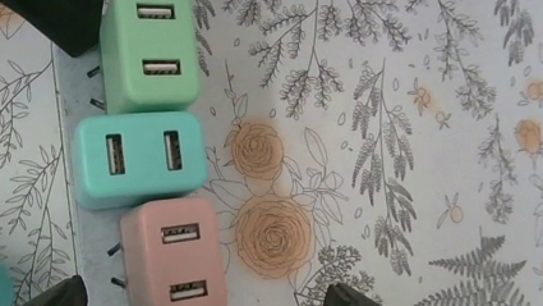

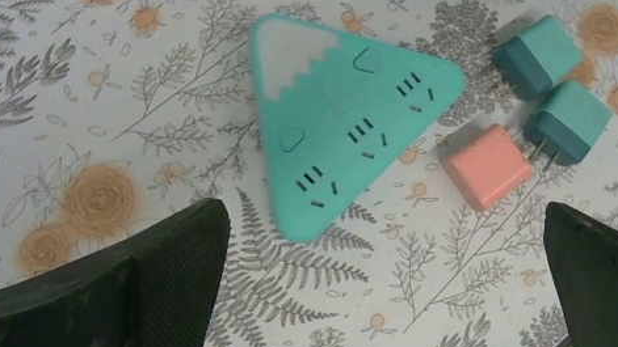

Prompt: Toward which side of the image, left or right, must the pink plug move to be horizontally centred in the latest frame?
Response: left

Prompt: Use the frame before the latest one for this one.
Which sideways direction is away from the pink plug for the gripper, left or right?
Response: right

